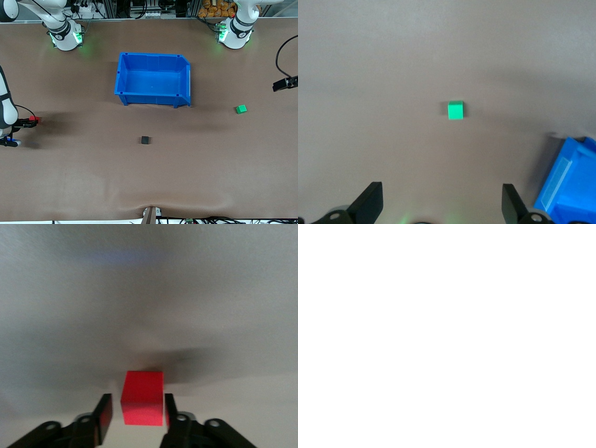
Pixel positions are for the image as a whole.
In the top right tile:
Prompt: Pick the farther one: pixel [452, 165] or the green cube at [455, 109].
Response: Between pixel [452, 165] and the green cube at [455, 109], the more distant from the lens is pixel [452, 165].

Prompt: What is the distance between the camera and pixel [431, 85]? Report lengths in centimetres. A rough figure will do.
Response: The z-distance from the camera to pixel [431, 85] is 51 cm.

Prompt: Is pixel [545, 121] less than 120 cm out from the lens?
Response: yes

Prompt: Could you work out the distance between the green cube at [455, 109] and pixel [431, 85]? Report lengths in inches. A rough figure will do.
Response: The distance of the green cube at [455, 109] from pixel [431, 85] is about 3 in.

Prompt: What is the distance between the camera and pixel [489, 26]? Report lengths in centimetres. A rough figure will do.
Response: Pixel [489, 26] is at a depth of 45 cm.

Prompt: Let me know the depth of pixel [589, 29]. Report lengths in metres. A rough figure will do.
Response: From the lens, pixel [589, 29] is about 0.43 m away.

